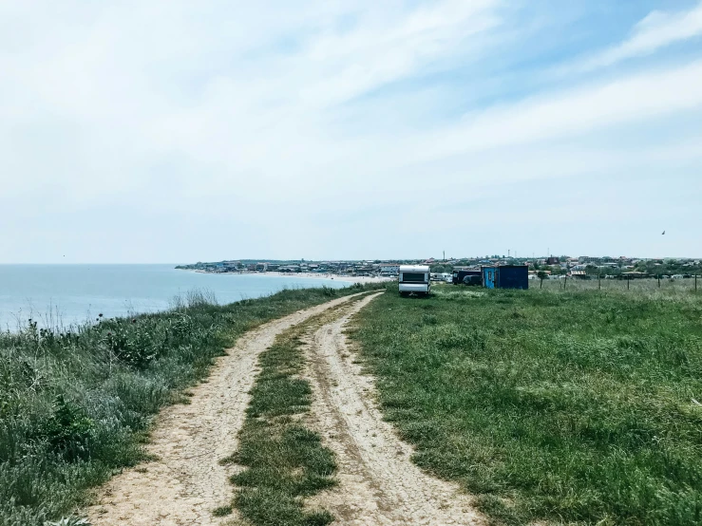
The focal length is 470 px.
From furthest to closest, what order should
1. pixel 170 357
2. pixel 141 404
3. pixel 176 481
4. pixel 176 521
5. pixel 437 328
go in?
pixel 437 328
pixel 170 357
pixel 141 404
pixel 176 481
pixel 176 521

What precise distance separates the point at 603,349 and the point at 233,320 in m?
14.1

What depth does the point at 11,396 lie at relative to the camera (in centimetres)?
808

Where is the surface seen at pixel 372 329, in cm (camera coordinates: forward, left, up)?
(1758, -82, -252)

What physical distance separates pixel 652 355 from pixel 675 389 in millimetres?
3672

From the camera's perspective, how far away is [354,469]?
6023 mm

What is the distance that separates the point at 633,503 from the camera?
4.84m

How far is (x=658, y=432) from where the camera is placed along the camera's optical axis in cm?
687

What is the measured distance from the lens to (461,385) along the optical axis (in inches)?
384

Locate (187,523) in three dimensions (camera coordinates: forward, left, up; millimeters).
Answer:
(4793, 1677, -2676)

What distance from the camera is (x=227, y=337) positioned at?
16.0 metres

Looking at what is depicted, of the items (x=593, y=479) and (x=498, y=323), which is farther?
(x=498, y=323)

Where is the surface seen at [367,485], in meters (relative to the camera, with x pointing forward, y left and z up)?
(5.57, -0.19, -2.66)

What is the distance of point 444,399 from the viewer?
8734mm

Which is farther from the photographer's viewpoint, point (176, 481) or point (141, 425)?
point (141, 425)

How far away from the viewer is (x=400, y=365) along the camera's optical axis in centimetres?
1173

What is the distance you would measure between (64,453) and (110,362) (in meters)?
5.08

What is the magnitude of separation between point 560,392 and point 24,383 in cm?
1036

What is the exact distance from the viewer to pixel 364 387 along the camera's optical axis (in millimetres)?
10047

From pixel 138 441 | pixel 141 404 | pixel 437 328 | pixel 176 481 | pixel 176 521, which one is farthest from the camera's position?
pixel 437 328

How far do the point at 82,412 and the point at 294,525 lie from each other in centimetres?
470

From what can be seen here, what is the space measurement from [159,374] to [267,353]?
3545 mm
